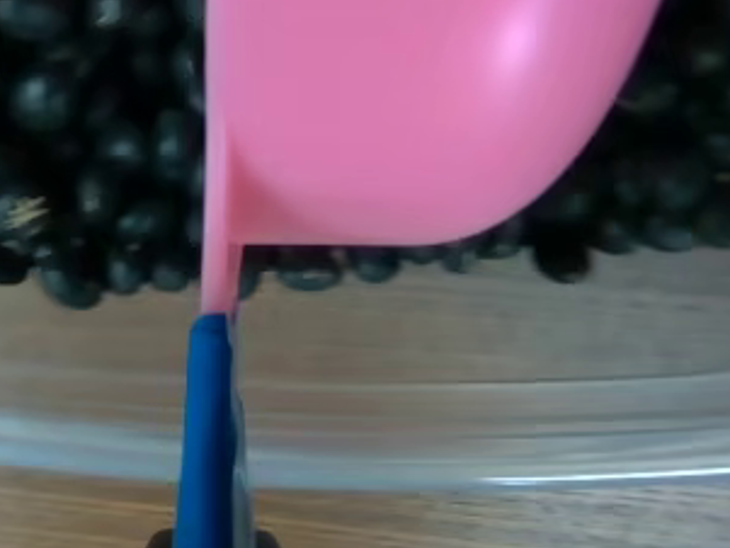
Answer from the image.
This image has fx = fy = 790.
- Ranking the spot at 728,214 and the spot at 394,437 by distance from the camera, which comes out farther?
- Of the spot at 728,214 and the spot at 394,437, the one sitting further away is the spot at 394,437.
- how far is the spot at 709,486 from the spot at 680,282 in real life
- Between the spot at 680,282 and the spot at 709,486, the distance is 0.058 m.
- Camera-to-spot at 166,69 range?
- The spot at 166,69 sits 0.107 m from the camera.
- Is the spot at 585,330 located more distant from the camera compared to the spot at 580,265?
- yep
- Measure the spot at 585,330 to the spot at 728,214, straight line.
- Taking depth into account, the spot at 585,330 and the spot at 728,214 are 0.062 m apart.
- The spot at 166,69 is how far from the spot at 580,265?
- Measured in 3D, the distance from the spot at 580,265 to the spot at 166,69 is 0.068 m.
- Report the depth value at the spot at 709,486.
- The spot at 709,486 sits 0.206 m from the camera.
